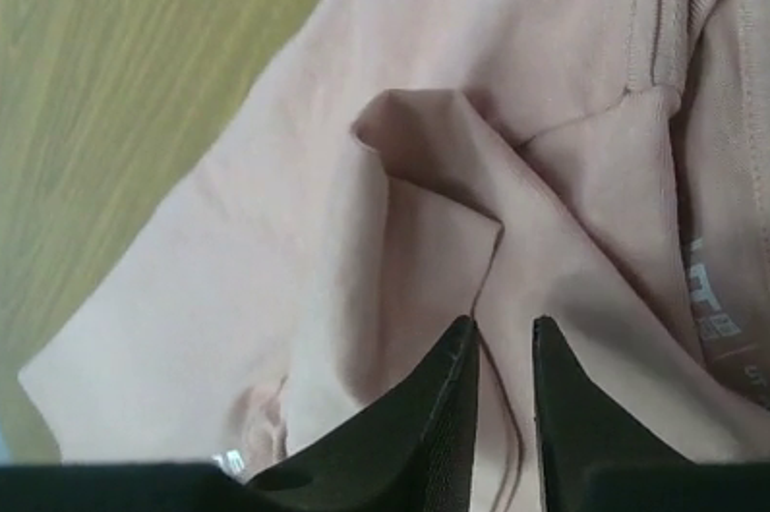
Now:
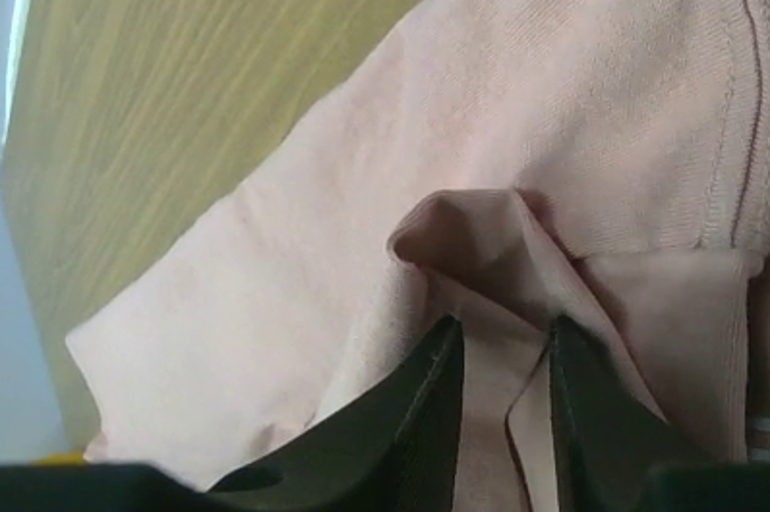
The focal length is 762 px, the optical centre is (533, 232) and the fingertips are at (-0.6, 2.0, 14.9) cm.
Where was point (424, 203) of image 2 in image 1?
[376, 100]
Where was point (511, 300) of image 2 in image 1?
[464, 195]
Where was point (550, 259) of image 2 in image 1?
[496, 151]
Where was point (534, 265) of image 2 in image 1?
[483, 158]
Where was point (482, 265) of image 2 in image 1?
[437, 166]
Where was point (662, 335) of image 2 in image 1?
[601, 187]
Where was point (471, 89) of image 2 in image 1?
[417, 10]
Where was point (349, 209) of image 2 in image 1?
[309, 155]
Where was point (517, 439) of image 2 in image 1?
[484, 331]
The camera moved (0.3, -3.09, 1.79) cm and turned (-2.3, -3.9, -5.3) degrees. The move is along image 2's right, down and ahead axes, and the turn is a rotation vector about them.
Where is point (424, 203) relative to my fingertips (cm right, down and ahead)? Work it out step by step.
In image 1: (376, 100)
Lens distortion: small
With the camera's turn undone = (376, 100) rotated by (2.3, 3.9, 5.3) degrees = (442, 58)
Parallax in y = 58 - 203 = -145 px
Pixels from centre = 58 - 232 = -174 px
Depth = (focal length * move down - pixels from centre * move ahead) / parallax = (762 * (-3.09) - (-174) * 1.79) / (-145) = (-2354.58 - (-311.46)) / (-145) = -2043.12 / (-145) = 14.1 cm
Right of the camera = (x - centre x) * depth / focal length = (424 - 533) * 14.1 / 762 = -2.0 cm
Down from the camera = (y - centre y) * depth / focal length = (203 - 232) * 14.1 / 762 = -0.5 cm
From the fingertips = (right, down, depth) - fingertips = (-2.0, -0.5, 14.1) - (-0.6, 2.0, 14.9) = (-1.4, -2.5, -0.8) cm
If I closed now, would that point be between the fingertips? no
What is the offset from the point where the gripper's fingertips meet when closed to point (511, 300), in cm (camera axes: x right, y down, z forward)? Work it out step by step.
In image 1: (464, 195)
Lens distortion: small
With the camera's turn undone = (464, 195) rotated by (2.3, 3.9, 5.3) degrees = (521, 161)
Parallax in y = 161 - 300 = -139 px
Pixels from centre = 161 - 232 = -71 px
Depth = (focal length * move down - pixels from centre * move ahead) / parallax = (762 * (-3.09) - (-71) * 1.79) / (-139) = (-2354.58 - (-127.09)) / (-139) = -2227.49 / (-139) = 16.0 cm
Right of the camera = (x - centre x) * depth / focal length = (511 - 533) * 16.0 / 762 = -0.5 cm
Down from the camera = (y - centre y) * depth / focal length = (300 - 232) * 16.0 / 762 = 1.4 cm
From the fingertips = (right, down, depth) - fingertips = (-0.5, 1.4, 16.0) - (-0.6, 2.0, 14.9) = (0.1, -0.6, 1.1) cm
If I closed now, would that point be between the fingertips? maybe
